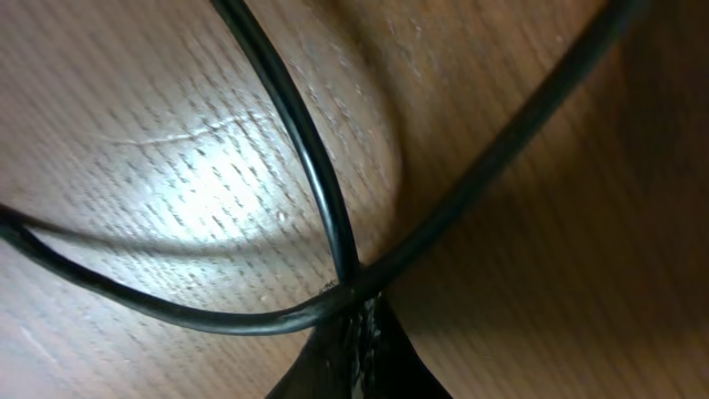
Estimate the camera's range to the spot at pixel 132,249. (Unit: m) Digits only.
0.098
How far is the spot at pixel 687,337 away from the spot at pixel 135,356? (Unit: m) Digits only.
0.155
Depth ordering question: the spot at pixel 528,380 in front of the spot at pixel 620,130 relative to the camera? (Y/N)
N
